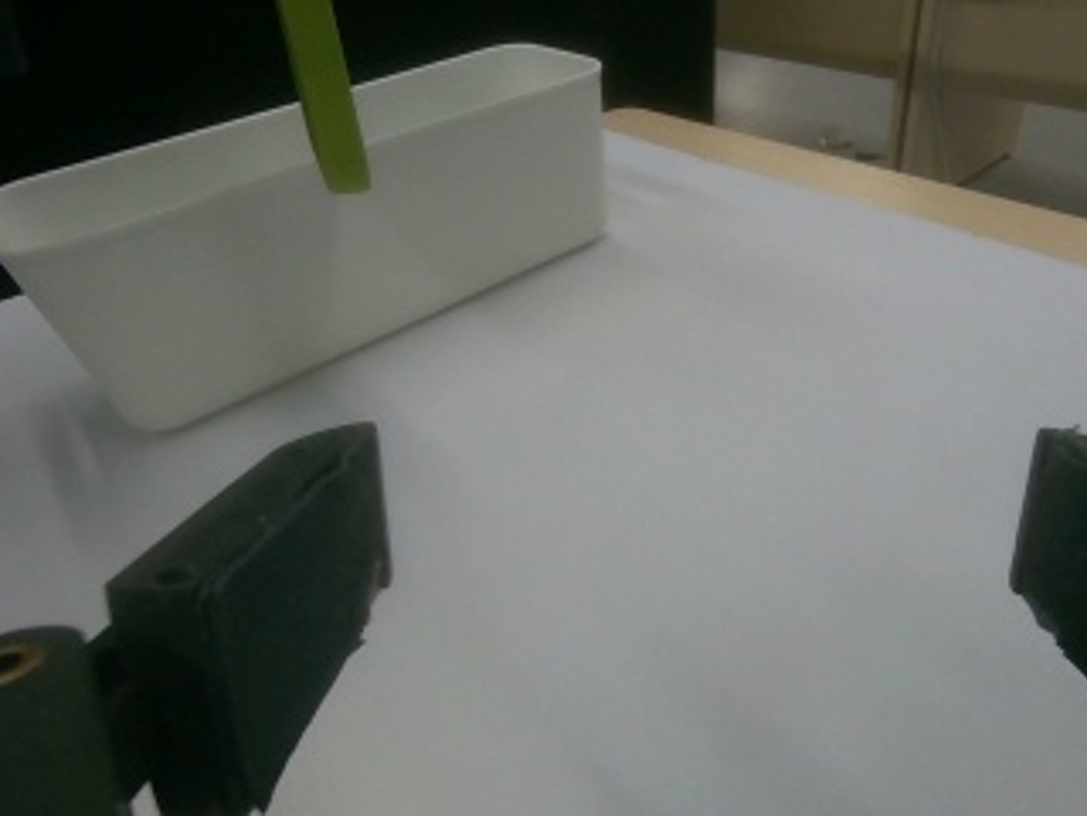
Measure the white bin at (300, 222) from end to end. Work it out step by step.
True size ≈ 25.6 cm
Endpoints: (46, 318), (602, 161)
Size in the image = √((602 − 46)² + (318 − 161)²) = 578 px
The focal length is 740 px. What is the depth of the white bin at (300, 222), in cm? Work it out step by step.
Distance from the camera = focal length × true size / size in the image = 740 × 25.6 / 578 = 32.8 cm
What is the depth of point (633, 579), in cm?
24.1
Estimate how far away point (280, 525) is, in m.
0.068
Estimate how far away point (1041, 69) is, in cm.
145.2
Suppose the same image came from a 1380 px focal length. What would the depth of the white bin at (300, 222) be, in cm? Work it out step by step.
Distance from the camera = focal length × true size / size in the image = 1380 × 25.6 / 578 = 61.1 cm
